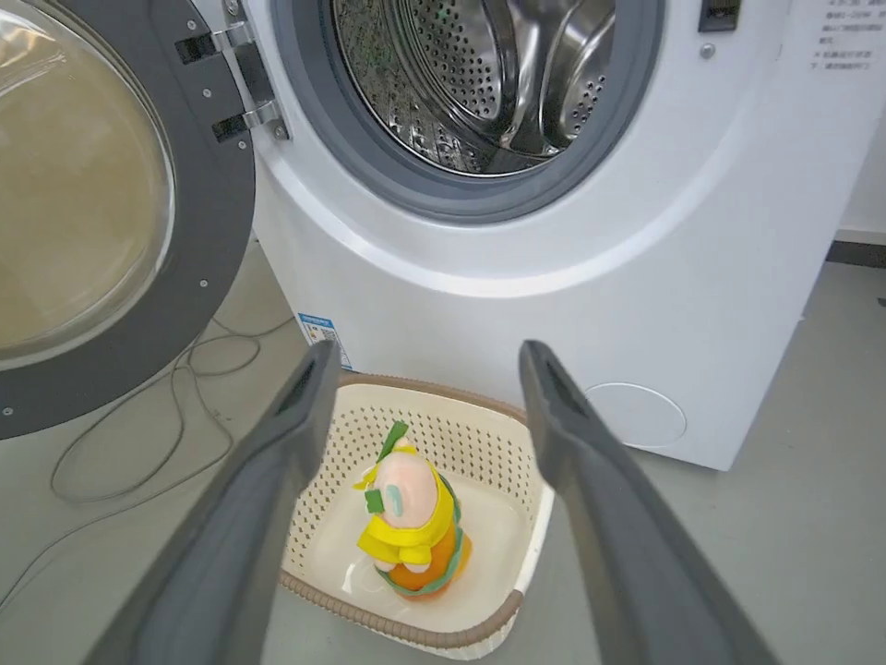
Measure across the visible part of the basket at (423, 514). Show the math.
Real size ≈ 24.4 cm
Edges: (381, 632), (467, 393)
Size in the image = sqrt((467 - 381)^2 + (632 - 393)^2) = 254 px
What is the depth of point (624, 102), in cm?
32.9
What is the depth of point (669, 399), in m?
0.47
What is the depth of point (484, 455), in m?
0.54
